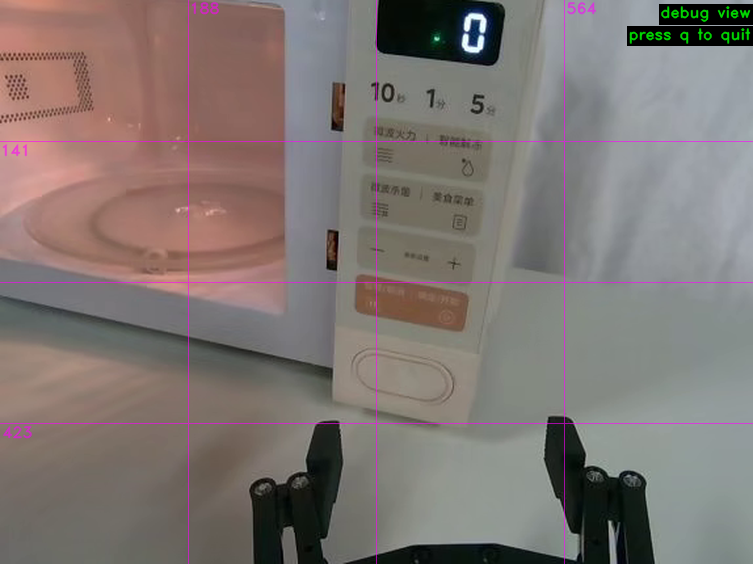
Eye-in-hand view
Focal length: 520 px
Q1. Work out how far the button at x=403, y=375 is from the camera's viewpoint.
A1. 28.6 centimetres.

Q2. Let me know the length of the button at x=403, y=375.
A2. 5.7 centimetres.

